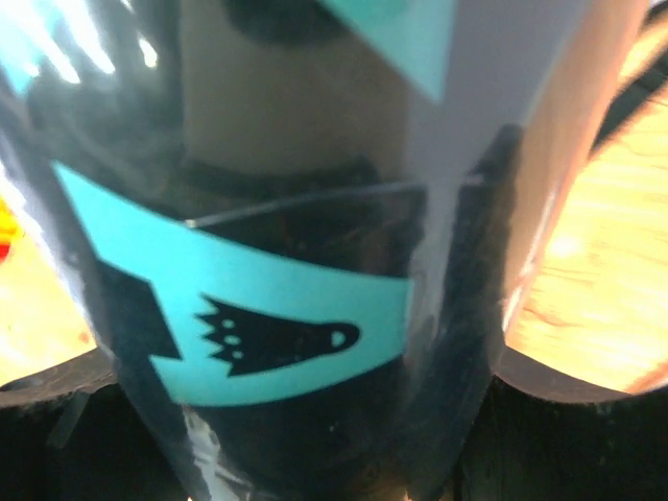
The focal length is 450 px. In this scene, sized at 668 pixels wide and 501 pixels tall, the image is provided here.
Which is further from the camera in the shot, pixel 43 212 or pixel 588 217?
pixel 588 217

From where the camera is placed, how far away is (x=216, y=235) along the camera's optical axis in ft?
0.151

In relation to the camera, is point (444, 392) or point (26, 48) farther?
point (444, 392)

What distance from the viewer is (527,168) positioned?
0.165ft

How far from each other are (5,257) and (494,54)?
621mm

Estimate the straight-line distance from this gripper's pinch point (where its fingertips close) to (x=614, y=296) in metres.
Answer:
0.194

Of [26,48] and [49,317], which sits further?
[49,317]

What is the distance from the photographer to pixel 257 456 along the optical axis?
0.064m

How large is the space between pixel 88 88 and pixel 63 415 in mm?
45

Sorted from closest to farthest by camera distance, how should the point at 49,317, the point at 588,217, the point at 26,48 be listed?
1. the point at 26,48
2. the point at 588,217
3. the point at 49,317

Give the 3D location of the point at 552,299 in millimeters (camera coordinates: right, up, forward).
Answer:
(131, -29, 266)

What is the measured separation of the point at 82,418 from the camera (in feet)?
0.215

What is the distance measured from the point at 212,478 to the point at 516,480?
1.85 inches

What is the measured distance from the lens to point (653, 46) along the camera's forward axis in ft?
0.813

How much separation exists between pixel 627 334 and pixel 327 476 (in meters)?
0.246

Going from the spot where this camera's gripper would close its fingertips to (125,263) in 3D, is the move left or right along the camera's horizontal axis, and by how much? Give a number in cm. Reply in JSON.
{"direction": "left", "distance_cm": 1.8}

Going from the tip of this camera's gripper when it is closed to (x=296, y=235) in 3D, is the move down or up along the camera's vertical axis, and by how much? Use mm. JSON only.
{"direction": "up", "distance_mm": 19}

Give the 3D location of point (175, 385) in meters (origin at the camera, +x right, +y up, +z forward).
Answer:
(-0.021, -0.018, 0.060)

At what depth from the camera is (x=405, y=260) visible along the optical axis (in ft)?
0.165

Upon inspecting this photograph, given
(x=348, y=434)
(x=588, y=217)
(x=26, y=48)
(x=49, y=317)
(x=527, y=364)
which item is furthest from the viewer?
(x=49, y=317)

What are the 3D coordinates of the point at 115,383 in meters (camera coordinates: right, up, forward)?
(-0.037, -0.022, 0.075)

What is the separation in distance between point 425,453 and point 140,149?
6.4cm

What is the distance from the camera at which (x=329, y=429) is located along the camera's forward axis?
0.199ft

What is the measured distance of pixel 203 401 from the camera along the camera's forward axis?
60mm

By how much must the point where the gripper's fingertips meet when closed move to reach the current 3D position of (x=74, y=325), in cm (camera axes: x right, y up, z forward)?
(-26.0, -5.9, 30.8)

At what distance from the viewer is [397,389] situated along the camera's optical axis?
60mm
